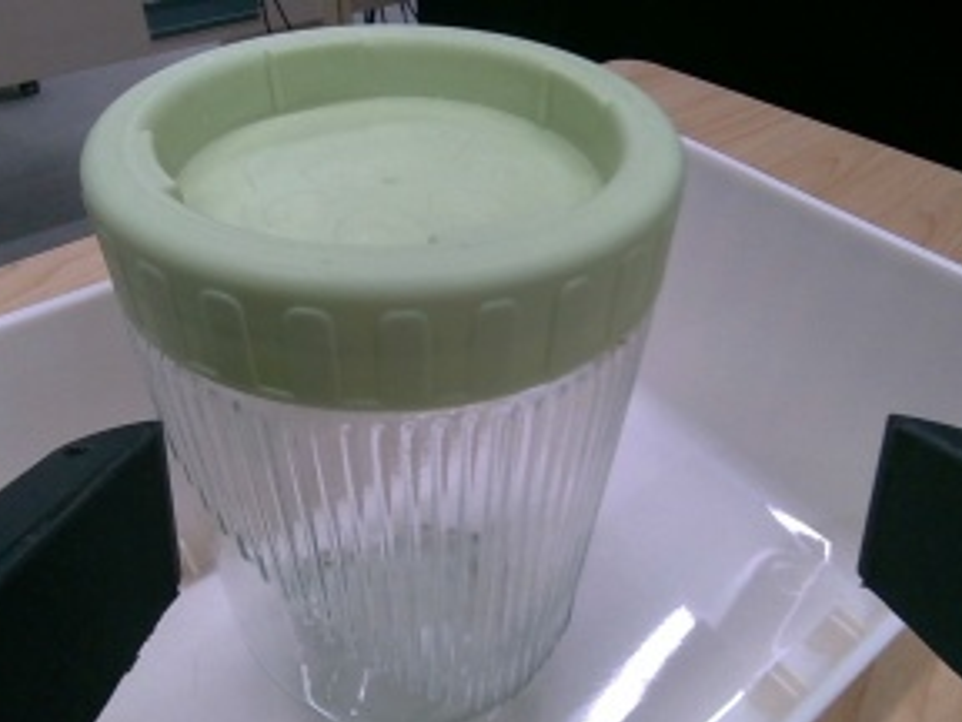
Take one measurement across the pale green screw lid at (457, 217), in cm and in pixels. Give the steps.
True size ≈ 6.7 cm
Edge pixels: (91, 217), (673, 217)
Size in pixels = 673 - 91 = 582 px
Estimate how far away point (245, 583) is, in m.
0.121
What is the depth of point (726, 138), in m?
0.416
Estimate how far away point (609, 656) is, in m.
0.190
